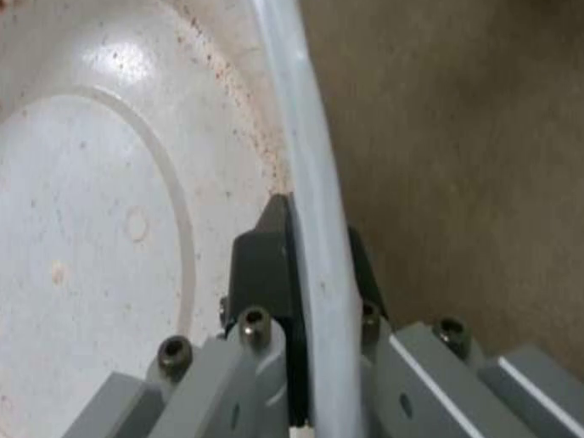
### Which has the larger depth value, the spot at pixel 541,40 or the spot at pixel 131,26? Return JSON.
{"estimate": "spot at pixel 541,40"}

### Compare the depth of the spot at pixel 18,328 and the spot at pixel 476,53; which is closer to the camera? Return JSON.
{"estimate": "spot at pixel 18,328"}

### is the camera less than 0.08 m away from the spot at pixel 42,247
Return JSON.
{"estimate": false}

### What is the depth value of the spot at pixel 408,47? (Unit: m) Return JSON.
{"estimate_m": 0.877}

